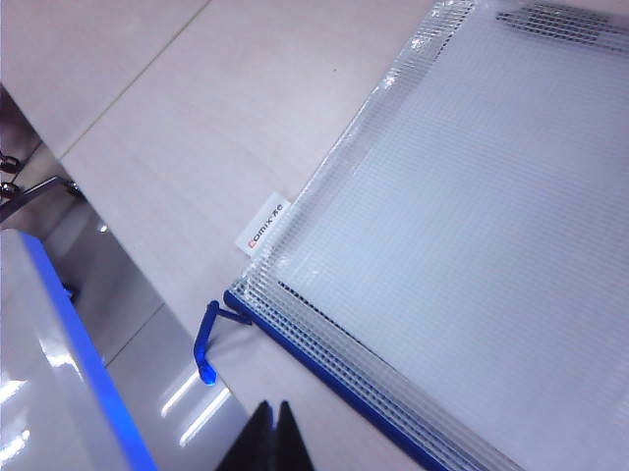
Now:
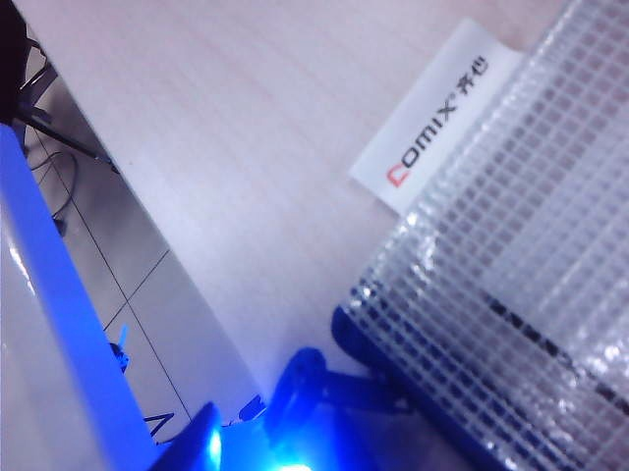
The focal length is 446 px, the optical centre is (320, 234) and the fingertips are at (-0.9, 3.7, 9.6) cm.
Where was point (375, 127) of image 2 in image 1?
[245, 227]
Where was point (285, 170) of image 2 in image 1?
[209, 244]
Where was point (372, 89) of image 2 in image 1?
[244, 214]
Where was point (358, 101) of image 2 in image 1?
[238, 218]
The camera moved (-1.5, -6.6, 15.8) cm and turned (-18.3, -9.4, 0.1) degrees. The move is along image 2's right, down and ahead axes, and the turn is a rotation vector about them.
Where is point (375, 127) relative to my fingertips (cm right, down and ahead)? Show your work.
Same point in image 1: (245, 227)
Lens distortion: small
Without the rotation = (245, 227) rotated by (18.3, 9.4, -0.1) degrees = (317, 80)
Disparity in x = 317 - 375 = -58 px
Pixels from centre = 317 - 320 = -3 px
Depth = (focal length · move right - pixels from centre · move ahead) / disparity = (446 · (-1.5) - (-3) · 15.8) / (-58) = (-669 - (-47.4)) / (-58) = -621.6 / (-58) = 10.7 cm
Right of the camera = (x - centre x) · depth / focal length = (375 - 320) · 10.7 / 446 = 1.3 cm
Down from the camera = (y - centre y) · depth / focal length = (127 - 234) · 10.7 / 446 = -2.6 cm
Offset = (right, down, depth) - fingertips = (1.3, -2.6, 10.7) - (-0.9, 3.7, 9.6) = (2.2, -6.3, 1.1) cm
Between the fingers? no
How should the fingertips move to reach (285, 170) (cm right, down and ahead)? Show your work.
Same point in image 1: (209, 244)
Lens distortion: small
Without the rotation = (209, 244) rotated by (18.3, 9.4, -0.1) degrees = (282, 99)
Disparity in y = 99 - 170 = -71 px
Pixels from centre = 99 - 234 = -135 px
Depth = (focal length · move down - pixels from centre · move ahead) / disparity = (446 · (-6.6) - (-135) · 15.8) / (-71) = (-2943.6 - (-2133)) / (-71) = -810.6 / (-71) = 11.4 cm
Right of the camera = (x - centre x) · depth / focal length = (285 - 320) · 11.4 / 446 = -0.9 cm
Down from the camera = (y - centre y) · depth / focal length = (170 - 234) · 11.4 / 446 = -1.6 cm
Offset = (right, down, depth) - fingertips = (-0.9, -1.6, 11.4) - (-0.9, 3.7, 9.6) = (0.0, -5.3, 1.8) cm
Between the fingers? no
